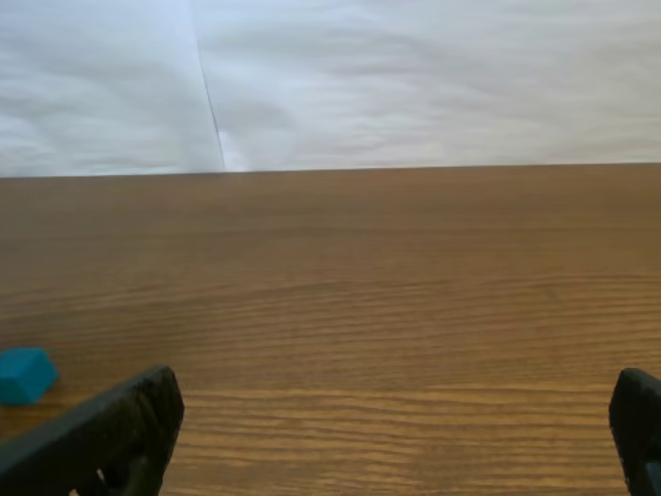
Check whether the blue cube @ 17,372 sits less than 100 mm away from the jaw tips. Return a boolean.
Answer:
False
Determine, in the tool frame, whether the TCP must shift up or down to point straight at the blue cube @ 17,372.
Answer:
Down
